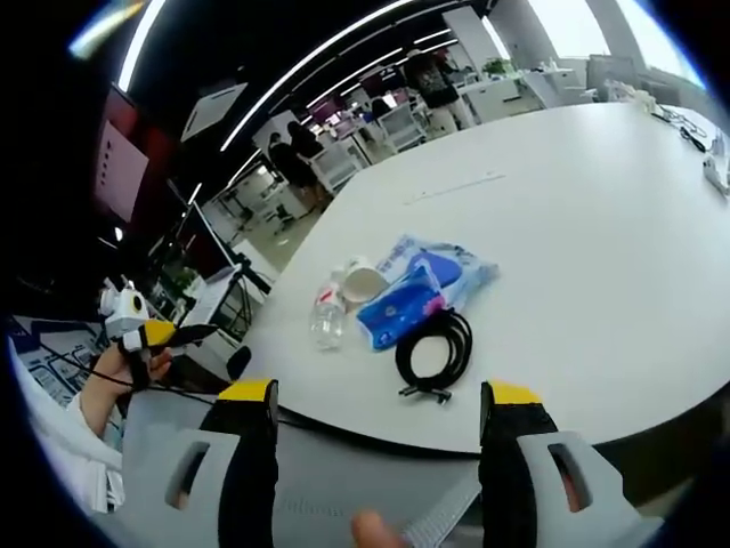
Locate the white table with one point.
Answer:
(593, 217)

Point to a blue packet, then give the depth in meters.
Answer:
[420,288], 0.355 meters

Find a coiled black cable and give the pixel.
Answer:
[435, 349]

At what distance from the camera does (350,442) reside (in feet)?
0.886

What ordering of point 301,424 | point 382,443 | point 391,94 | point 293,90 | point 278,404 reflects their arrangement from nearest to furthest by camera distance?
point 382,443 → point 301,424 → point 278,404 → point 391,94 → point 293,90

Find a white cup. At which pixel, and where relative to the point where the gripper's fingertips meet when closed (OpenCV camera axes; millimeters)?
(363, 280), offset (-34, -52, 308)

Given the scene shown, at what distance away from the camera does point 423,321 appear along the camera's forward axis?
1.079ft

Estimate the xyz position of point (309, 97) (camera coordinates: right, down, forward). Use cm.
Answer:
(-152.0, -416.5, 425.5)

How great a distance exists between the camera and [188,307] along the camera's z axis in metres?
1.220

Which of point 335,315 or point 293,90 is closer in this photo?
point 335,315

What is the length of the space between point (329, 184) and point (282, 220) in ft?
6.850

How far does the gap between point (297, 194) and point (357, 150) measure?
4.349 feet

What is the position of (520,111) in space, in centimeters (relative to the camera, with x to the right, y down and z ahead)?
(211.7, -244.5, 241.1)

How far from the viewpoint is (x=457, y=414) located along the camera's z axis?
0.229 m

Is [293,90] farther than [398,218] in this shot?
Yes

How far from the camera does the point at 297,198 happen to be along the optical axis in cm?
405.7

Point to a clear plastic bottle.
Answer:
(326,320)

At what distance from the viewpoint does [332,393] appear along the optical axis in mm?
345

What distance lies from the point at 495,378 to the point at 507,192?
402 millimetres

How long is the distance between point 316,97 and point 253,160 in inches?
84.26

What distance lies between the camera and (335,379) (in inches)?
14.21

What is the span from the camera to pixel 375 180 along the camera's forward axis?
966mm
